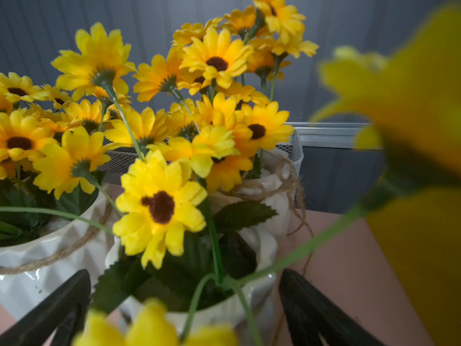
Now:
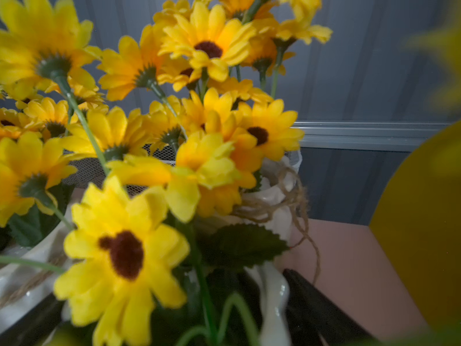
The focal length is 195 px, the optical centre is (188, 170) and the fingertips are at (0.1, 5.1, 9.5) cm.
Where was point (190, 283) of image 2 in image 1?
[202, 244]
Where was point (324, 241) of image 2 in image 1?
[319, 228]
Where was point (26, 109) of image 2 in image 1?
[67, 109]
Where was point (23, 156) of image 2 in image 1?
[76, 144]
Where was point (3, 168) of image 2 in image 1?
[64, 152]
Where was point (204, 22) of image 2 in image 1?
[214, 43]
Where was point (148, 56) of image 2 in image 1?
[171, 68]
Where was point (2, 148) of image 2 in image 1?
[64, 137]
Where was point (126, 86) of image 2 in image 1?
[152, 90]
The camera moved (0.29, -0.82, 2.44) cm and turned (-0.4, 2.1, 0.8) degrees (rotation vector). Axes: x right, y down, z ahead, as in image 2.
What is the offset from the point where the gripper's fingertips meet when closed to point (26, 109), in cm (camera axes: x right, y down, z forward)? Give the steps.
Match in image 1: (67, 109)
Lens distortion: small
With the camera's turn undone = (67, 109) rotated by (0.4, -2.1, -0.8) degrees = (56, 108)
Disparity in x = 56 - 26 = 30 px
Pixels from centre = 56 - 188 = -132 px
Depth = (focal length * move right - pixels from centre * move ahead) / disparity = (195 * 0.29 - (-132) * 2.44) / 30 = (56.55 - (-322.08)) / 30 = 378.63 / 30 = 12.6 cm
Right of the camera: about -10.4 cm
Down from the camera: about -3.7 cm
Offset = (right, down, depth) - fingertips = (-10.4, -3.7, 12.6) - (0.1, 5.1, 9.5) = (-10.5, -8.8, 3.1) cm
Between the fingers? no
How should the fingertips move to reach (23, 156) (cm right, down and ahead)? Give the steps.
Match in image 1: (76, 144)
Lens distortion: small
With the camera's turn undone = (76, 144) rotated by (0.4, -2.1, -0.8) degrees = (66, 144)
Disparity in x = 66 - 23 = 43 px
Pixels from centre = 66 - 188 = -122 px
Depth = (focal length * move right - pixels from centre * move ahead) / disparity = (195 * 0.29 - (-122) * 2.44) / 43 = (56.55 - (-297.68)) / 43 = 354.23 / 43 = 8.2 cm
Right of the camera = (x - centre x) * depth / focal length = (23 - 188) * 8.2 / 195 = -6.9 cm
Down from the camera = (y - centre y) * depth / focal length = (156 - 170) * 8.2 / 195 = -0.6 cm
Offset = (right, down, depth) - fingertips = (-6.9, -0.6, 8.2) - (0.1, 5.1, 9.5) = (-7.0, -5.7, -1.3) cm
Between the fingers? no
